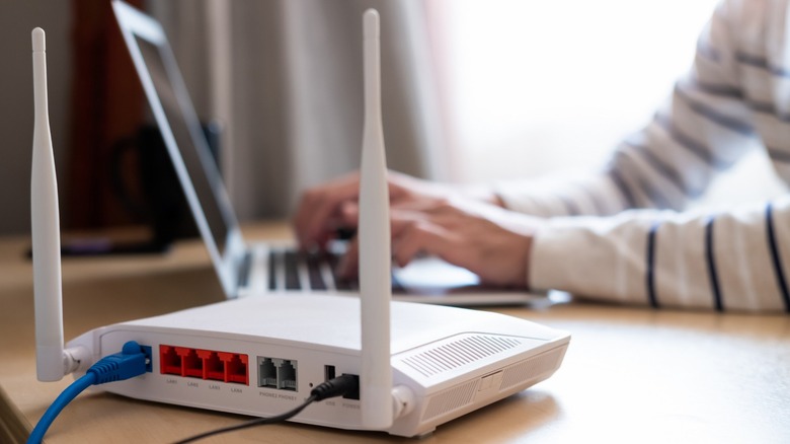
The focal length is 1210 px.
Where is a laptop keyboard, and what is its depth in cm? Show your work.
Position in the image: (307, 271)
Endpoints: (246, 259), (398, 285)
Apparent span = √((398 - 246)² + (285 - 259)²) = 154 px
Physical span ≈ 12.5 cm
Distance from the camera = focal length × physical span / apparent span = 1210 × 12.5 / 154 = 98.2 cm
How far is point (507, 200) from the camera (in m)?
1.06
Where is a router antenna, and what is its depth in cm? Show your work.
Position in the image: (374, 243)
Endpoints: (371, 9), (377, 426)
Apparent span = √((377 - 371)² + (426 - 9)²) = 417 px
Physical span ≈ 17.9 cm
Distance from the camera = focal length × physical span / apparent span = 1210 × 17.9 / 417 = 51.9 cm
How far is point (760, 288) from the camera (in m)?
0.80
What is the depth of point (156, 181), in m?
1.22
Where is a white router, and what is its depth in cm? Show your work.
Position in the image: (300, 330)
Endpoints: (36, 278), (555, 367)
Apparent span = √((555 - 36)² + (367 - 278)²) = 527 px
Physical span ≈ 25.4 cm
Distance from the camera = focal length × physical span / apparent span = 1210 × 25.4 / 527 = 58.3 cm
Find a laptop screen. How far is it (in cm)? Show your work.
Position in the image: (189, 143)
Endpoints: (137, 35), (224, 250)
Apparent span = √((224 - 137)² + (250 - 35)²) = 232 px
Physical span ≈ 21.0 cm
Distance from the camera = focal length × physical span / apparent span = 1210 × 21.0 / 232 = 109.5 cm
